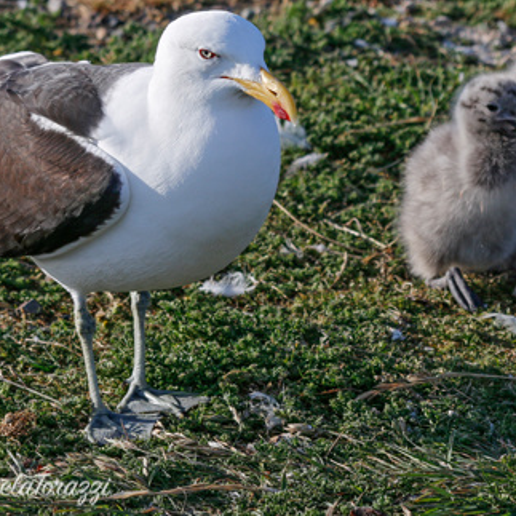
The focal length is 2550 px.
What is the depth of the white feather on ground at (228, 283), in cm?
1134.4
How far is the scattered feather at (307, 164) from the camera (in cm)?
1296.9
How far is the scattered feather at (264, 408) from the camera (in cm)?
961.7
